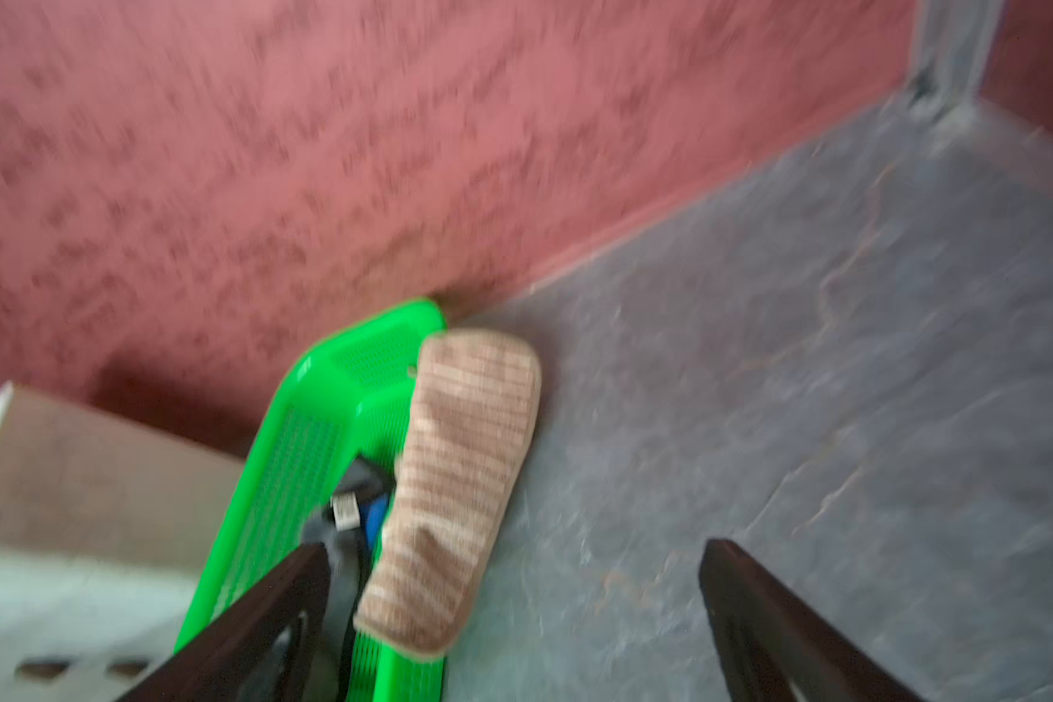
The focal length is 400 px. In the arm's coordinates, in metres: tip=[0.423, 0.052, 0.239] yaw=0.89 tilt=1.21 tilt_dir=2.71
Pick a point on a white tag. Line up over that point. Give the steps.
White tag: at (347, 517)
Where the gripper would land: (711, 640)
Gap right in the image ~ -0.298 m
Gap up in the image ~ 0.097 m
Image right, in the arm's axes = (cos(yaw), sin(yaw)) = (cos(0.89), sin(0.89)) = (0.629, 0.777)
Image up, in the arm's axes = (-sin(yaw), cos(yaw)) = (-0.777, 0.629)
Move = gap right * image right + gap up * image up = -0.298 * (0.629, 0.777) + 0.097 * (-0.777, 0.629) = (-0.263, -0.171) m
New position = tip + move = (0.423, 0.052) + (-0.263, -0.171) = (0.160, -0.119) m
Length of the move = sqrt((-0.263)**2 + (-0.171)**2) = 0.314 m
Already lined up (within 0.02 m)? 0.314 >= 0.02, so no
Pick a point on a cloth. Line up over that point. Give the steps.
Cloth: at (478, 369)
Where the gripper would land: (711, 640)
Gap right in the image ~ -0.128 m
Gap up in the image ~ 0.186 m
Image right, in the arm's axes = (cos(yaw), sin(yaw)) = (cos(0.89), sin(0.89)) = (0.629, 0.777)
Image up, in the arm's axes = (-sin(yaw), cos(yaw)) = (-0.777, 0.629)
Move = gap right * image right + gap up * image up = -0.128 * (0.629, 0.777) + 0.186 * (-0.777, 0.629) = (-0.225, 0.018) m
New position = tip + move = (0.423, 0.052) + (-0.225, 0.018) = (0.198, 0.070) m
Length of the move = sqrt((-0.225)**2 + 0.018**2) = 0.226 m
Already lined up (within 0.02 m)? 0.226 >= 0.02, so no
